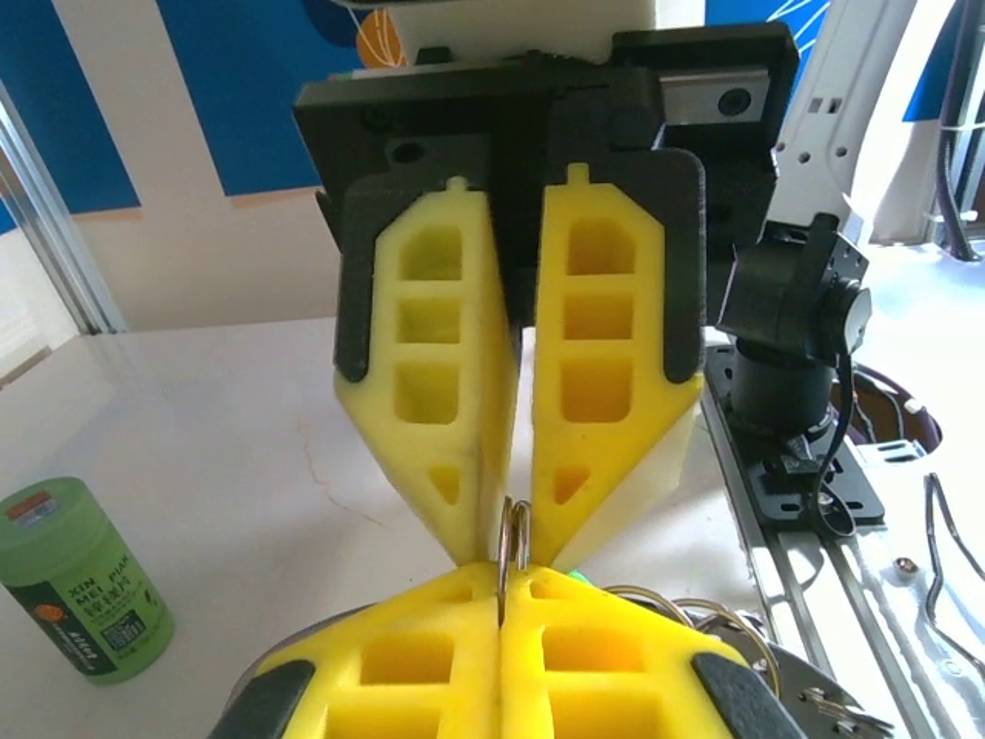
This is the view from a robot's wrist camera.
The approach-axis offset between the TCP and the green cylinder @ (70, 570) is 14.6 cm.
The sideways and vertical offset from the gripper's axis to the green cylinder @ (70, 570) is 20.5 cm to the left and 13.9 cm down.
